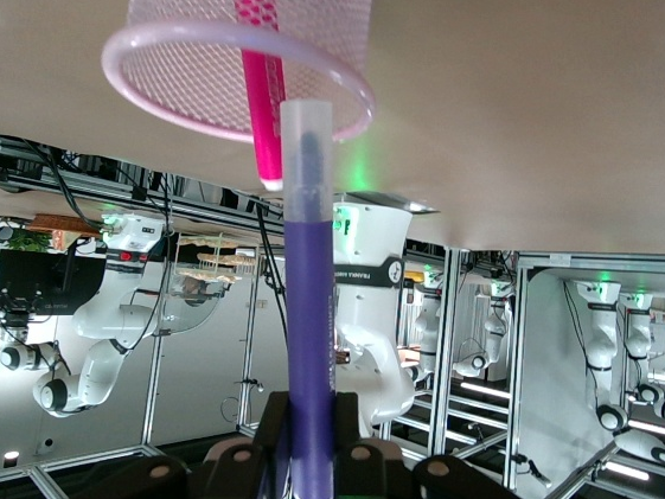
real distance the purple pen at pixel column 309, row 312 to the holder at pixel column 343, row 74:
7.1 cm.
camera-to-purple pen at pixel column 309, row 312 distance:
14.0 cm.
the magenta pen at pixel column 260, row 74 camera depth:
14.9 cm.
sensor-to-holder at pixel column 343, row 74 distance:
13.0 cm.
